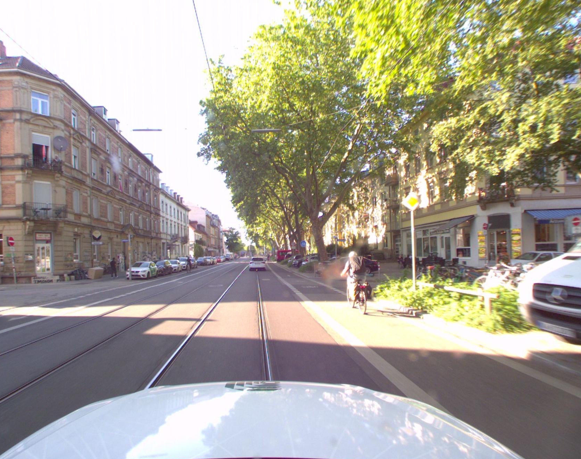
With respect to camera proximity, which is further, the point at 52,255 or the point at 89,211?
the point at 89,211

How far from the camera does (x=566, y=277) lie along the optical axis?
195 inches

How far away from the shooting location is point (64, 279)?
77.1 ft

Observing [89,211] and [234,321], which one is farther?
[89,211]

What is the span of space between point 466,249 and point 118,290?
26.5 meters

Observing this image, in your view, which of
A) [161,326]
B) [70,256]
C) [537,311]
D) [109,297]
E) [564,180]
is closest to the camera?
[537,311]

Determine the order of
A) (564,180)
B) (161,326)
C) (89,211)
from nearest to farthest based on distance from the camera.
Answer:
(161,326) < (564,180) < (89,211)

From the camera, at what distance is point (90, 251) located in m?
28.2

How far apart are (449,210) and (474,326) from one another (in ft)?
87.6

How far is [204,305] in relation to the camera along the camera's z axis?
400 inches

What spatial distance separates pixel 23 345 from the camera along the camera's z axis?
5.62m

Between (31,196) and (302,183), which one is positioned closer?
(31,196)

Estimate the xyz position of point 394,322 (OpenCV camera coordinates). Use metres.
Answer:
(2.26, 2.08, 7.76)

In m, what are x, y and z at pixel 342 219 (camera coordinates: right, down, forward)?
(9.41, -1.72, 66.64)

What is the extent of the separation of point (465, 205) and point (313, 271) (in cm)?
1316

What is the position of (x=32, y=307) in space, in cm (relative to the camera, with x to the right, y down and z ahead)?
(-915, 271, 1064)

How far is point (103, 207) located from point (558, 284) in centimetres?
3494

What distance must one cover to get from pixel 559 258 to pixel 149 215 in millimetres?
47503

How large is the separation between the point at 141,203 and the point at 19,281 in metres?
22.7

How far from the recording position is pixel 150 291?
1552 cm

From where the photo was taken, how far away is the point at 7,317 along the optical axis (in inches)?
350

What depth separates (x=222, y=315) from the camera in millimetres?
8279

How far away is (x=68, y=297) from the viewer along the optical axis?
14.1 meters
